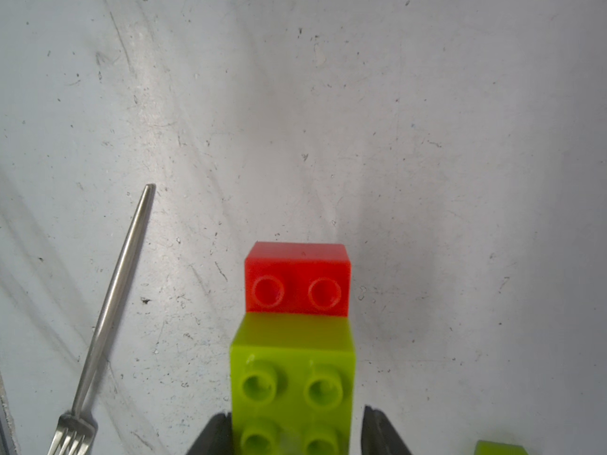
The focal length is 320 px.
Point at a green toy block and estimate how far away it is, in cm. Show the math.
Pixel: (291, 352)
Endpoints: (232, 422), (350, 422)
Size in the image = 350 - 232 = 118 px
True size ~ 3.0 cm
Distance = focal length * true size / size in the image = 320 * 3.0 / 118 = 8.1 cm
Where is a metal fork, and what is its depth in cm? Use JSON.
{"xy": [74, 433], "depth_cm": 23.0}
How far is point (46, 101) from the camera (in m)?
0.175
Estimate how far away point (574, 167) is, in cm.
17.1
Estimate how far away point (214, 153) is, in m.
0.178
